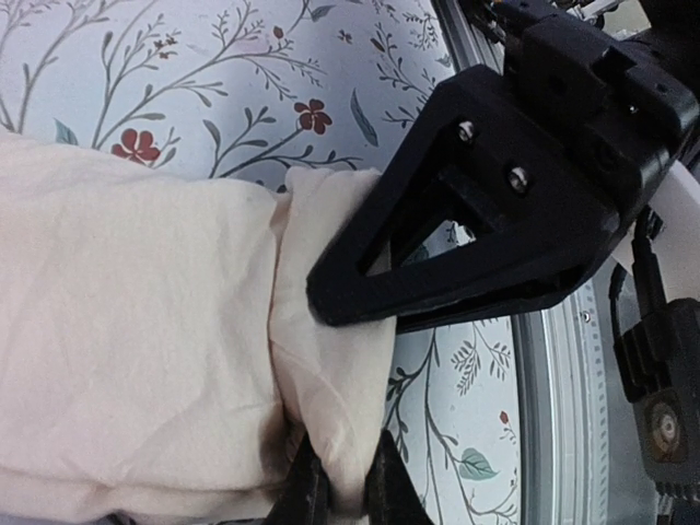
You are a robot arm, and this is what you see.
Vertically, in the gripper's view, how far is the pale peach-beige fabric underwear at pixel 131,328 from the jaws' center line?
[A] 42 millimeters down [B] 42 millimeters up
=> B
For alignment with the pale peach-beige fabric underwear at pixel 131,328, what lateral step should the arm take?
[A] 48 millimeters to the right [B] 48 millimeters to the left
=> B
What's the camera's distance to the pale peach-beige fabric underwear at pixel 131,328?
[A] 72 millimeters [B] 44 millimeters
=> A
